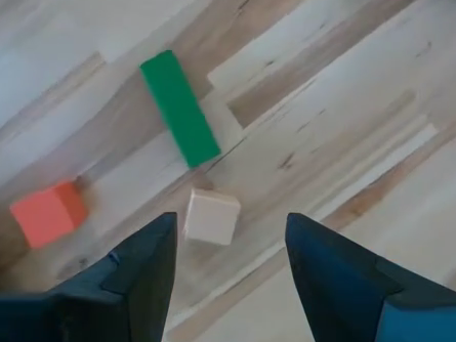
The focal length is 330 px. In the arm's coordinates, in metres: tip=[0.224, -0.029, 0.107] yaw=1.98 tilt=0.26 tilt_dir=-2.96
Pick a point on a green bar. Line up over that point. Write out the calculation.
Green bar: at (179, 108)
Going straight down, the gripper lands at: (212, 182)
Error right in the picture ≈ -0.022 m
Error up in the picture ≈ 0.051 m
Picture right, in the arm's axes = (cos(yaw), sin(yaw)) = (cos(1.98), sin(1.98)) = (-0.398, 0.917)
Picture up, in the arm's axes = (-sin(yaw), cos(yaw)) = (-0.917, -0.398)
Move = error right * picture right + error up * picture up = -0.022 * (-0.398, 0.917) + 0.051 * (-0.917, -0.398) = (-0.038, -0.040) m
New position = tip + move = (0.224, -0.029) + (-0.038, -0.040) = (0.186, -0.069) m
Length of the move = sqrt((-0.038)^2 + (-0.040)^2) = 0.055 m
Lined up before the move (within 0.02 m)? 0.055 >= 0.02, so no
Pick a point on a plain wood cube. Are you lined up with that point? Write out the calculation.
Plain wood cube: at (212, 217)
Going straight down, the gripper lands at: (212, 182)
Error right in the picture ≈ -0.001 m
Error up in the picture ≈ -0.022 m
Picture right, in the arm's axes = (cos(yaw), sin(yaw)) = (cos(1.98), sin(1.98)) = (-0.398, 0.917)
Picture up, in the arm's axes = (-sin(yaw), cos(yaw)) = (-0.917, -0.398)
Move = error right * picture right + error up * picture up = -0.001 * (-0.398, 0.917) + (-0.022) * (-0.917, -0.398) = (0.021, 0.008) m
New position = tip + move = (0.224, -0.029) + (0.021, 0.008) = (0.245, -0.021) m
Length of the move = sqrt(0.021^2 + 0.008^2) = 0.022 m
Lined up (within 0.02 m)? 0.022 >= 0.02, so no
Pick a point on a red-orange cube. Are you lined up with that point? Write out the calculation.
Red-orange cube: at (48, 212)
Going straight down, the gripper lands at: (212, 182)
Error right in the picture ≈ -0.101 m
Error up in the picture ≈ -0.013 m
Picture right, in the arm's axes = (cos(yaw), sin(yaw)) = (cos(1.98), sin(1.98)) = (-0.398, 0.917)
Picture up, in the arm's axes = (-sin(yaw), cos(yaw)) = (-0.917, -0.398)
Move = error right * picture right + error up * picture up = -0.101 * (-0.398, 0.917) + (-0.013) * (-0.917, -0.398) = (0.052, -0.087) m
New position = tip + move = (0.224, -0.029) + (0.052, -0.087) = (0.276, -0.116) m
Length of the move = sqrt(0.052^2 + (-0.087)^2) = 0.101 m
Lined up (within 0.02 m)? 0.101 >= 0.02, so no
